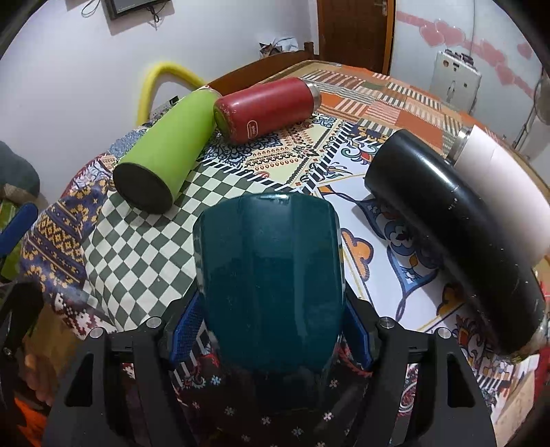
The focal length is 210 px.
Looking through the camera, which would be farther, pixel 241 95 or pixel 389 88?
pixel 389 88

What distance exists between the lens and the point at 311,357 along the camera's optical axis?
70 millimetres

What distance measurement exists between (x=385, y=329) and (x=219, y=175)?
0.194 meters

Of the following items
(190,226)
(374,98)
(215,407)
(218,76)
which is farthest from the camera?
(218,76)

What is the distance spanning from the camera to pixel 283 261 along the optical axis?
0.245 feet

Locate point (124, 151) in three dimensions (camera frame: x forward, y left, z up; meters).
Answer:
(0.401, 0.347, 0.183)

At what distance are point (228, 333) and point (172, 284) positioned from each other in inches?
3.62

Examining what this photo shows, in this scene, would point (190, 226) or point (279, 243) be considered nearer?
point (279, 243)

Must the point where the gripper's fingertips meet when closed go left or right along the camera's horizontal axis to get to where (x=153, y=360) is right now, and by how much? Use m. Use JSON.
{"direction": "left", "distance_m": 0.040}

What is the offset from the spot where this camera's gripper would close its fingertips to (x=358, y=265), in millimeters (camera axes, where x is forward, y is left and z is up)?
(11, -62, 10)

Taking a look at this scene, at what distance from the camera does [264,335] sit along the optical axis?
0.070 metres

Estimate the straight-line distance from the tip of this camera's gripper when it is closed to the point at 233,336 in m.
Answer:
0.058

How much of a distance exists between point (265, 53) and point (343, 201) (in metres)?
1.894

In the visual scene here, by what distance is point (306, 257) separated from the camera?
7.8cm

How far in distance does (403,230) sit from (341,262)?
0.101 metres

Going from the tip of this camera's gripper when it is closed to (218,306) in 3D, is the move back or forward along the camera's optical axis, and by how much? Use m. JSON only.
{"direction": "back", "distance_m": 0.052}

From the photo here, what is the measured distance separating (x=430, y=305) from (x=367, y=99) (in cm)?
81.5

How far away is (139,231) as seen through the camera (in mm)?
179

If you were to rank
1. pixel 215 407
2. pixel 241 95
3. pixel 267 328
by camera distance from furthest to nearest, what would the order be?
pixel 241 95 > pixel 215 407 > pixel 267 328

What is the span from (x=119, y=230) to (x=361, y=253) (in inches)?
9.03

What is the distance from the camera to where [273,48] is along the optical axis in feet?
4.282

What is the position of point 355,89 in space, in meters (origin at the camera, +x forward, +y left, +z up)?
(0.703, -0.365, 0.582)

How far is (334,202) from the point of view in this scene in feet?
0.570

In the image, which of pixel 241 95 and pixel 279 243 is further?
pixel 241 95

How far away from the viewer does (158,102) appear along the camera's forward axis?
39.14 inches

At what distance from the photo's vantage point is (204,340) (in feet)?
0.398

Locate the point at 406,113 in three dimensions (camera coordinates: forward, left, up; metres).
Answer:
(0.589, -0.517, 0.428)
